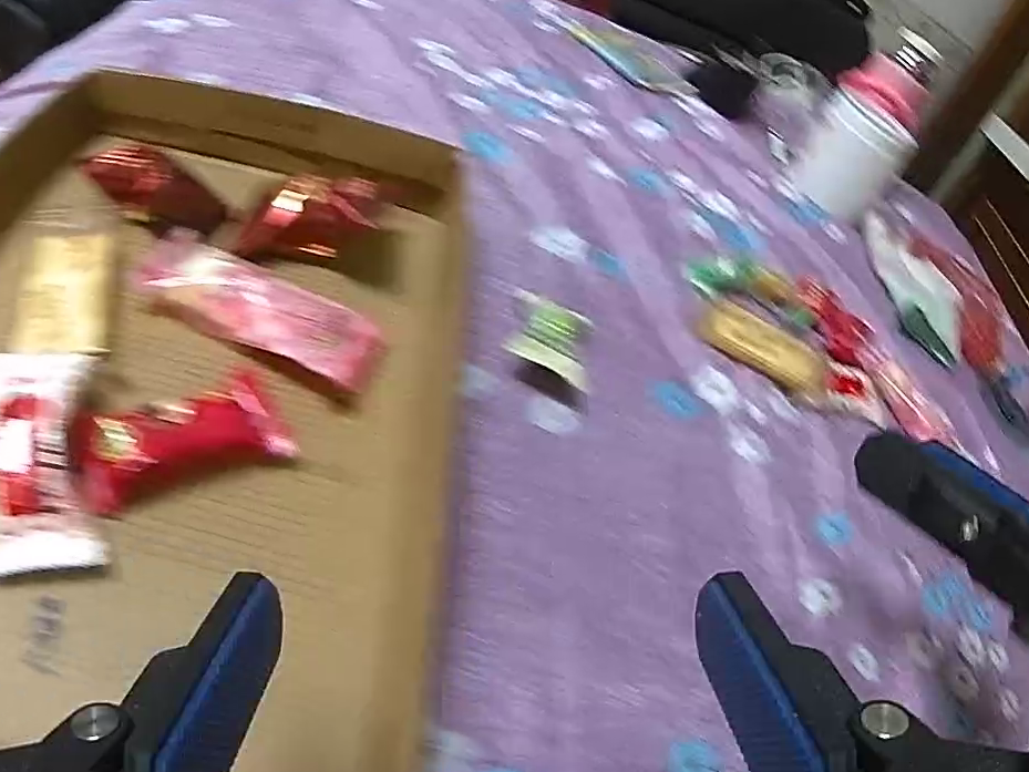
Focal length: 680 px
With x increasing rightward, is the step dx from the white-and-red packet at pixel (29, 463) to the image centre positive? yes
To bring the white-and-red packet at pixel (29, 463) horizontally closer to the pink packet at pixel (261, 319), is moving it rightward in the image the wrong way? no
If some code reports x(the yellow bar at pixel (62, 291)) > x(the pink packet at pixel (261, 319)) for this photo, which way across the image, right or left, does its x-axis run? left
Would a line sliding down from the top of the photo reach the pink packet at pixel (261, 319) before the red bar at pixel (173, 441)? yes
